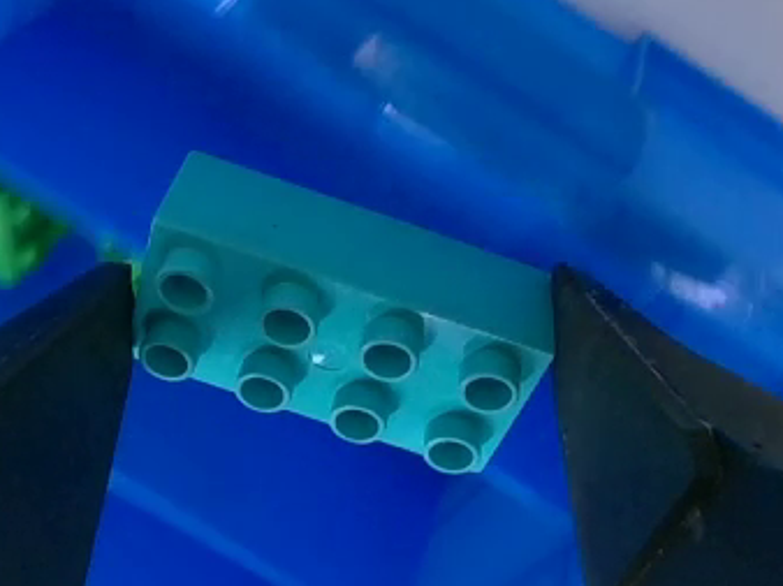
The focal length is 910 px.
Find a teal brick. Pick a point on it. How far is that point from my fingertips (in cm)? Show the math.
Where the fingertips would meet: pixel (339, 289), depth ≈ 14.9 cm
Teal brick: pixel (332, 311), depth ≈ 13.5 cm
Ahead = object depth - fingertip depth = 13.5 - 14.9 = -1.4 cm
Right of the fingertips ≈ 0.0 cm
Down from the fingertips ≈ 0.2 cm
Distance = √(ahead² + right² + down²) = √((-1.4)² + 0.0² + 0.2²) = 1.4 cm
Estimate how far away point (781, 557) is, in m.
0.06
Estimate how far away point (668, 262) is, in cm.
14.1
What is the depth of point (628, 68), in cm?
19.7
